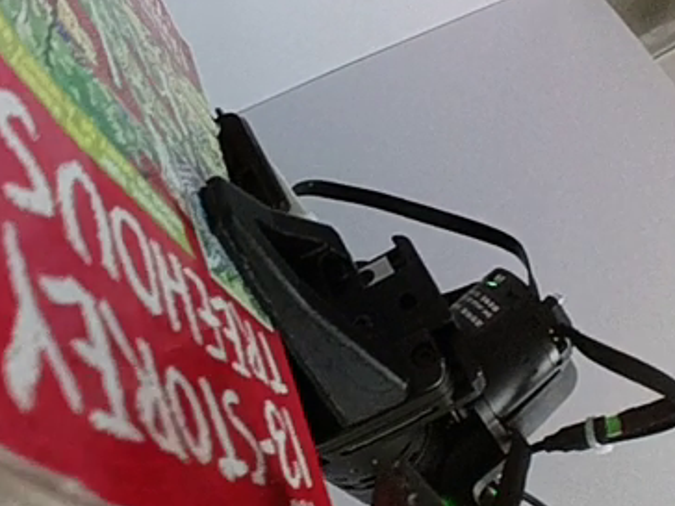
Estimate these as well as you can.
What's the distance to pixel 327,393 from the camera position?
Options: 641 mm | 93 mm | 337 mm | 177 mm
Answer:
177 mm
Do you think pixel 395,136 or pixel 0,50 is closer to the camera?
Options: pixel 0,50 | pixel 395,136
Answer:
pixel 0,50
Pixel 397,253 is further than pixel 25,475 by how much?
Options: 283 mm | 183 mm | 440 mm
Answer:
183 mm
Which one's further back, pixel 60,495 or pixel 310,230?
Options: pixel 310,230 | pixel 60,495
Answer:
pixel 310,230
